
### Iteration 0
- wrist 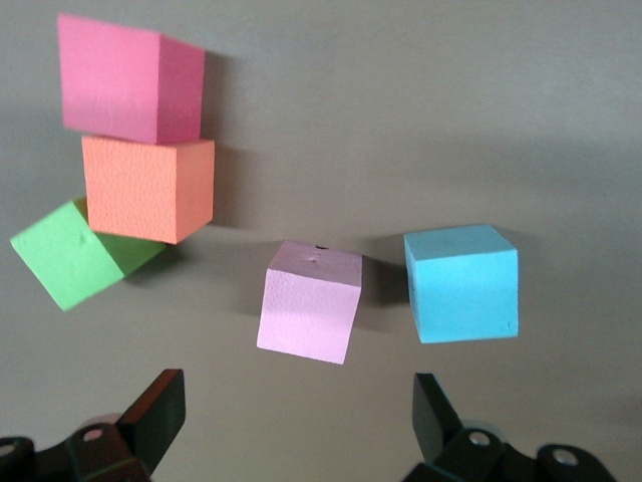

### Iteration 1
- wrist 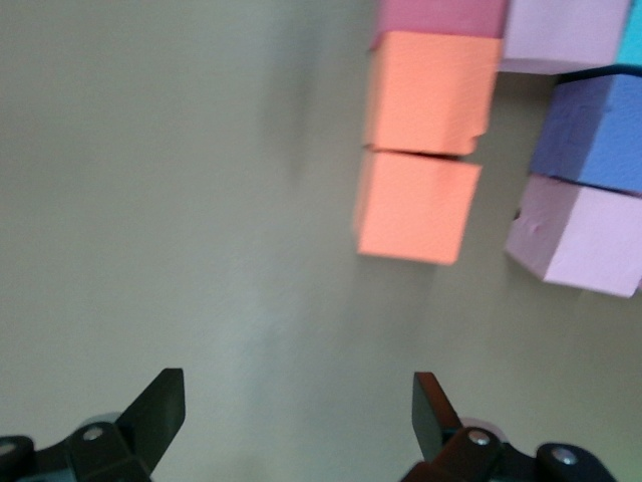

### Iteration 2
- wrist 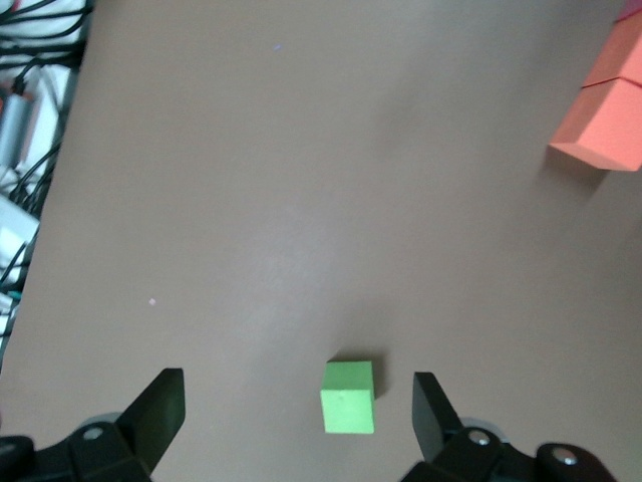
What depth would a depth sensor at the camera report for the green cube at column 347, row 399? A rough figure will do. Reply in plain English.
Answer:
The green cube at column 347, row 399 sits about 45 centimetres away.
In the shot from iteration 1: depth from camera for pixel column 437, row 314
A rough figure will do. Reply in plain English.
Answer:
Approximately 32 centimetres.
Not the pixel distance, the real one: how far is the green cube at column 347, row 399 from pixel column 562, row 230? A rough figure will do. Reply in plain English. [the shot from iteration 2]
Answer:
Roughly 31 centimetres in a straight line.
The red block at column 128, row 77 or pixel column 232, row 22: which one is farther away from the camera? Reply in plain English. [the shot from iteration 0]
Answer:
Pixel column 232, row 22.
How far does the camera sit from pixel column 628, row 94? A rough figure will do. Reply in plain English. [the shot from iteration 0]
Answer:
Maybe 25 centimetres.
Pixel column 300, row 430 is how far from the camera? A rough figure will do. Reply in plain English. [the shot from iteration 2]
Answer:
It's about 55 centimetres away.
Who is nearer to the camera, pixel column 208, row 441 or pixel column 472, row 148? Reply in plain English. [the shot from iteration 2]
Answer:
That would be pixel column 472, row 148.
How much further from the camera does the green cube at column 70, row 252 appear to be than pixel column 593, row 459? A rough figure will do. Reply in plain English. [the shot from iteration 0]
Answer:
My estimate is 16 centimetres.
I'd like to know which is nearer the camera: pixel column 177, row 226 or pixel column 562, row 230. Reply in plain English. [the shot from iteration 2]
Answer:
That would be pixel column 562, row 230.
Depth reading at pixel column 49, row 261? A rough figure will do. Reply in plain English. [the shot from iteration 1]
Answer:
Looks like 30 centimetres.
